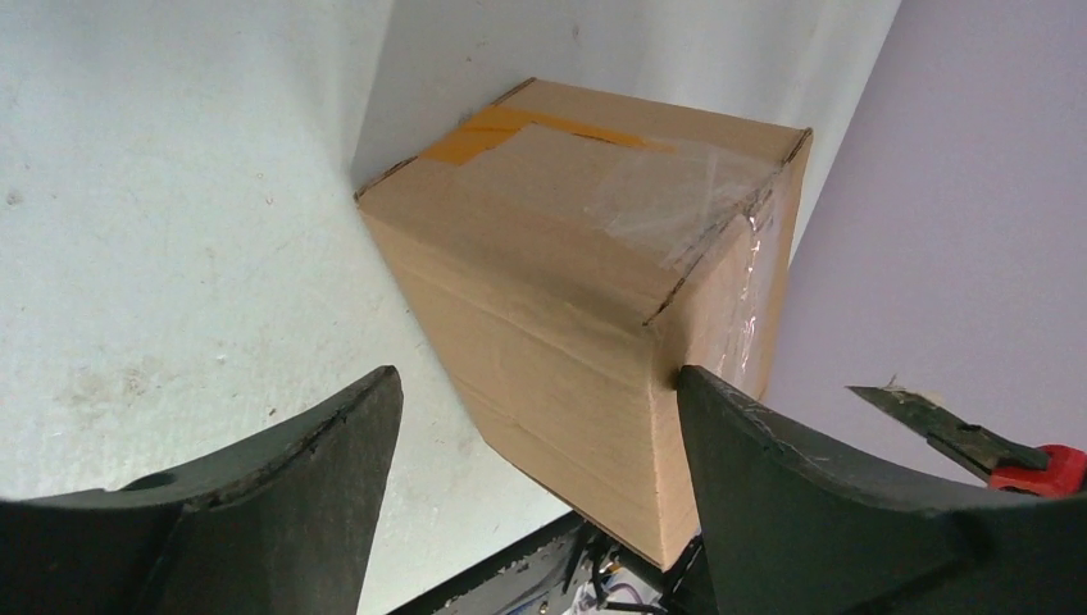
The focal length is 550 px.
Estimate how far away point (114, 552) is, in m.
0.051
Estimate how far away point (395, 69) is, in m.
0.185
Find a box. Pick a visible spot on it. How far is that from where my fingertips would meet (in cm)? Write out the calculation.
Where the fingertips would meet: pixel (538, 374), depth ~ 14.9 cm
Box: pixel (577, 255), depth ~ 14.8 cm
Forward = object depth - fingertip depth = 14.8 - 14.9 = -0.1 cm
Right of the fingertips ~ 1.0 cm
Down from the fingertips ~ -3.2 cm
Straight-line distance = sqrt(forward**2 + right**2 + down**2) = sqrt((-0.1)**2 + 1.0**2 + (-3.2)**2) = 3.4 cm
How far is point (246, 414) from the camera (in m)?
0.192
